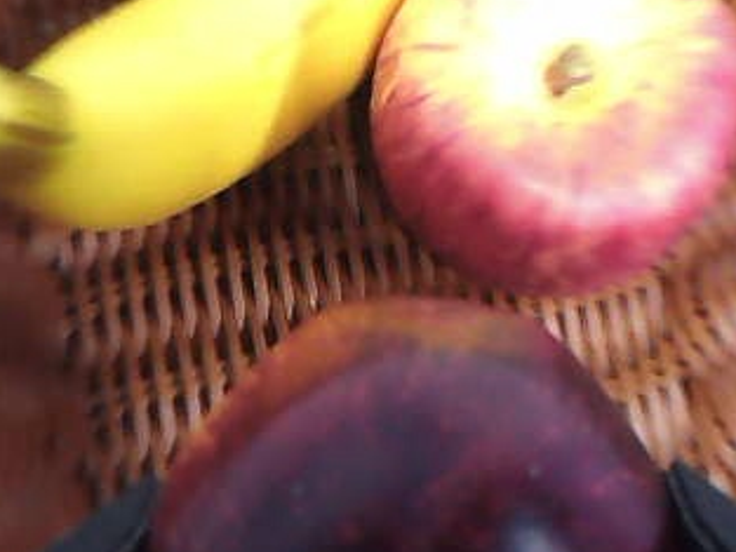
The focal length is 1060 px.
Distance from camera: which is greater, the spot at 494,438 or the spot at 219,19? the spot at 219,19
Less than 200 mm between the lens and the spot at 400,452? yes
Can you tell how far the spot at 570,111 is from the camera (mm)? 182 mm
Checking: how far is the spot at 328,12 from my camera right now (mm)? 207 mm
